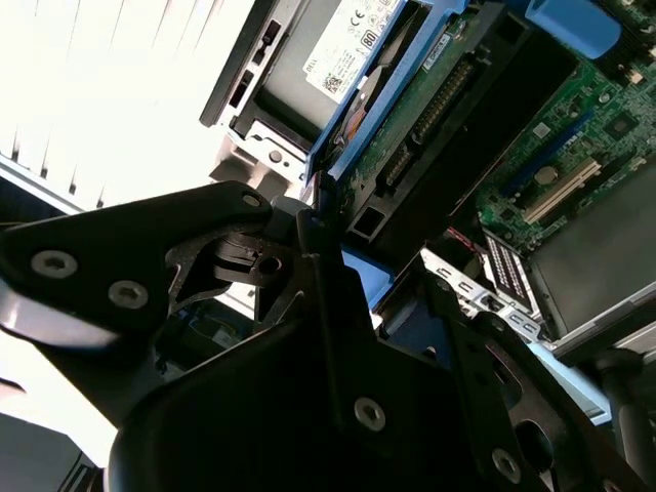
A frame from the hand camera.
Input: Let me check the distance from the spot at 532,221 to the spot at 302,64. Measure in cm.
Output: Roughly 30.5 centimetres.
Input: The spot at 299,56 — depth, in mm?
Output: Estimated at 253 millimetres.
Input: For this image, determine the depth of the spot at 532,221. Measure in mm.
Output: Estimated at 429 millimetres.
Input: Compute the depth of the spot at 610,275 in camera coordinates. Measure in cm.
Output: Close to 35.6 centimetres.
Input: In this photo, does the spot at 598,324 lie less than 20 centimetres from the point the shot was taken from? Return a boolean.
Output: False
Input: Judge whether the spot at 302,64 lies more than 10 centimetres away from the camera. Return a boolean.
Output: True
